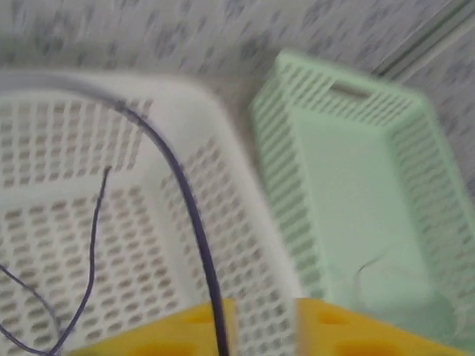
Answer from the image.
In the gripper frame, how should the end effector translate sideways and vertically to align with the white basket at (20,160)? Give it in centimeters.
The sideways and vertical offset from the gripper's axis to the white basket at (20,160) is 17.3 cm to the left and 4.1 cm down.
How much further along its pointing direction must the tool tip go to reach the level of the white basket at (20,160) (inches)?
Only counting the approach direction, the white basket at (20,160) is forward of the fingertip plane by 7.2 in.
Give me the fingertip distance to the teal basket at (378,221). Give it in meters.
From the end effector fingertips to the teal basket at (378,221) it is 0.440 m.
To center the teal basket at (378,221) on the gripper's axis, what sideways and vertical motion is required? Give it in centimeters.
The sideways and vertical offset from the gripper's axis to the teal basket at (378,221) is 14.7 cm to the right and 20.4 cm down.
